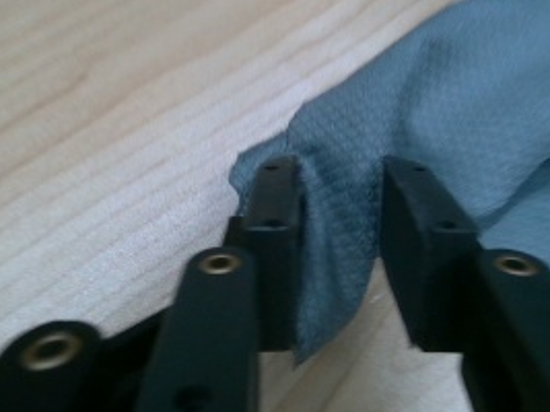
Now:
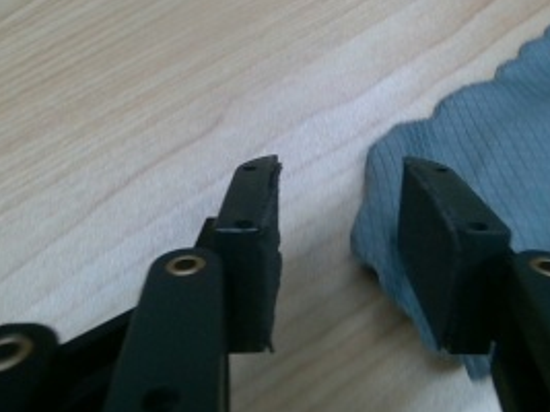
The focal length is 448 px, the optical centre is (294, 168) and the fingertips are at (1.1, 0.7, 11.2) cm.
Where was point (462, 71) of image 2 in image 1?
[315, 21]
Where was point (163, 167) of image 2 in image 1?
[27, 123]
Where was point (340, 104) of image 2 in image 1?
[200, 55]
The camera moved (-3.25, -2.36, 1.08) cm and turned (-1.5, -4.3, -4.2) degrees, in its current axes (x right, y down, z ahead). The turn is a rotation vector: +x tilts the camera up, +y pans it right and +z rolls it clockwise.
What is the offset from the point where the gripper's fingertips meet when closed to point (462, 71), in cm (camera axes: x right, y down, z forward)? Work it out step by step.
In image 1: (315, 21)
Lens distortion: small
With the camera's turn undone = (315, 21) rotated by (1.5, 4.3, 4.2) degrees = (361, 10)
Shift in x = 361 - 462 = -101 px
Pixels from centre = 361 - 294 = 67 px
Depth = (focal length · move right - pixels from centre · move ahead) / shift = (448 · (-3.25) - 67 · 1.08) / (-101) = (-1456 - 72.36) / (-101) = -1528.36 / (-101) = 15.1 cm
Right of the camera = (x - centre x) · depth / focal length = (462 - 294) · 15.1 / 448 = 5.7 cm
Down from the camera = (y - centre y) · depth / focal length = (71 - 168) · 15.1 / 448 = -3.3 cm
Offset = (right, down, depth) - fingertips = (5.7, -3.3, 15.1) - (1.1, 0.7, 11.2) = (4.6, -4.0, 3.9) cm
Would closing now pinch that exact spot? no
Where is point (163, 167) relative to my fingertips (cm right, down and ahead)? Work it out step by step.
In image 1: (27, 123)
Lens distortion: small
With the camera's turn undone = (27, 123) rotated by (1.5, 4.3, 4.2) degrees = (74, 96)
Shift in x = 74 - 163 = -89 px
Pixels from centre = 74 - 294 = -220 px
Depth = (focal length · move right - pixels from centre · move ahead) / shift = (448 · (-3.25) - (-220) · 1.08) / (-89) = (-1456 - (-237.6)) / (-89) = -1218.4 / (-89) = 13.7 cm
Right of the camera = (x - centre x) · depth / focal length = (163 - 294) · 13.7 / 448 = -4.0 cm
Down from the camera = (y - centre y) · depth / focal length = (167 - 168) · 13.7 / 448 = 0.0 cm
Offset = (right, down, depth) - fingertips = (-4.0, 0.0, 13.7) - (1.1, 0.7, 11.2) = (-5.1, -0.7, 2.5) cm
Would closing now pinch that exact spot? no
